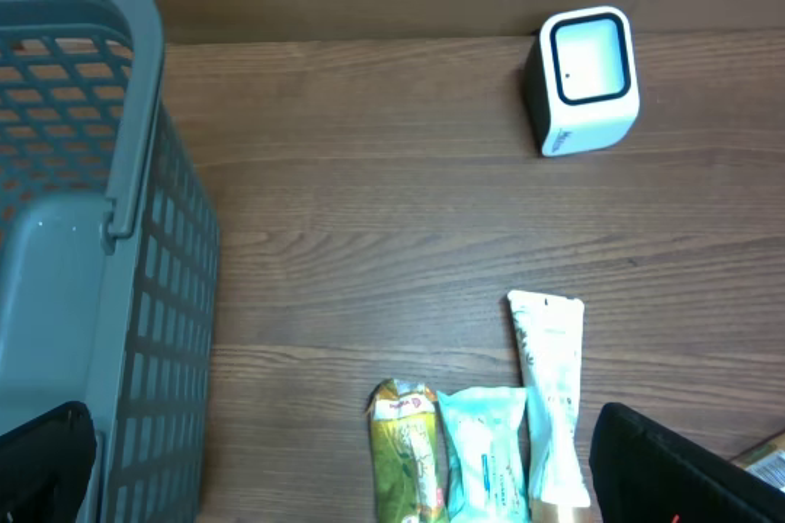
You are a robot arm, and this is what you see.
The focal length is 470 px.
Which way should I jog the tool to line it up with the tube at pixel (547,314), left or right? Tell me briefly.
=> The answer is right.
How close are the fingertips to the teal wipes pack at pixel (483,411), distance-wise? Tell me briefly.
=> approx 37.4 cm
how far is the green snack bag at pixel (401,408) away from the gripper tips
Tell me briefly.
=> 34.4 cm from the fingertips.
Give the along-axis distance from the fingertip plane to the tube at pixel (547,314). Tell me briefly.
=> 31.5 cm along the approach axis.
